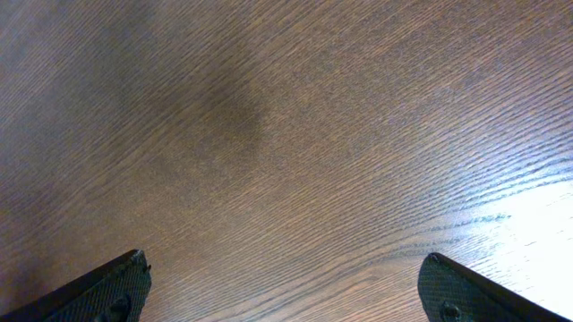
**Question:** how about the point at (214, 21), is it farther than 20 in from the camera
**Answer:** no

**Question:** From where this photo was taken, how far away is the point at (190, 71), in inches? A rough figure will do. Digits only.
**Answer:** 9

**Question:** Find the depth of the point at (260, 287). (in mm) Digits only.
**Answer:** 232

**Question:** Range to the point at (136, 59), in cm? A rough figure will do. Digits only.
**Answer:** 23

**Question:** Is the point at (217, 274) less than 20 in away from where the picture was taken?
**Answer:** yes

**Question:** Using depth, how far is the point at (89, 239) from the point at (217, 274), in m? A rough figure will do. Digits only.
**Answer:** 0.13

